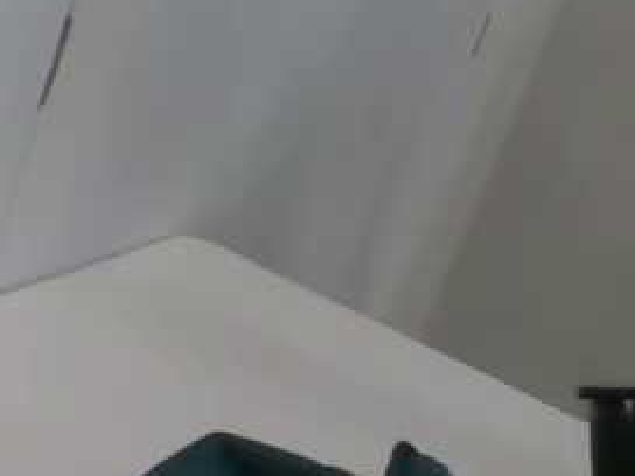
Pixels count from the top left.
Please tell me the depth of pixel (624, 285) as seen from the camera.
1.592 metres

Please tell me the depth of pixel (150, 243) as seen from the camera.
0.815 metres

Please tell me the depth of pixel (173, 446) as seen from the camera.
0.605 metres

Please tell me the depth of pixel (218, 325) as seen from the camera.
0.753 metres

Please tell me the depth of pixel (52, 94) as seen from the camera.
0.621 metres

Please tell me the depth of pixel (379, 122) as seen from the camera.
1.105 metres

